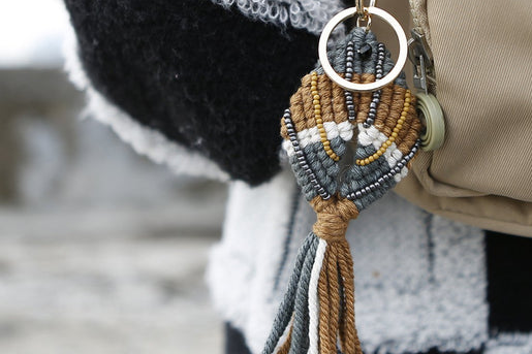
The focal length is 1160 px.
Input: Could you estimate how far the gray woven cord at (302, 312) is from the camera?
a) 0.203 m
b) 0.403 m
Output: b
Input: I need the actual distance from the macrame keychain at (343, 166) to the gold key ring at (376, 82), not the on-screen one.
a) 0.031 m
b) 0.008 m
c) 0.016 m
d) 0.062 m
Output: a
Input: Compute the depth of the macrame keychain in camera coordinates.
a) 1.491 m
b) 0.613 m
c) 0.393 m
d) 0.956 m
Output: c
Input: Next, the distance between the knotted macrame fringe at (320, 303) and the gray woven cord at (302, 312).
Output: 0.010 m.
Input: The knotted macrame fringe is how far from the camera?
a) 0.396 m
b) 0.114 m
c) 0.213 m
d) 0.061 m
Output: a
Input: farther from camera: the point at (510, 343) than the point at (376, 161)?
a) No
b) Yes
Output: b
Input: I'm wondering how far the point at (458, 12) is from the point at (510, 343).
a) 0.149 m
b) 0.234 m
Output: a
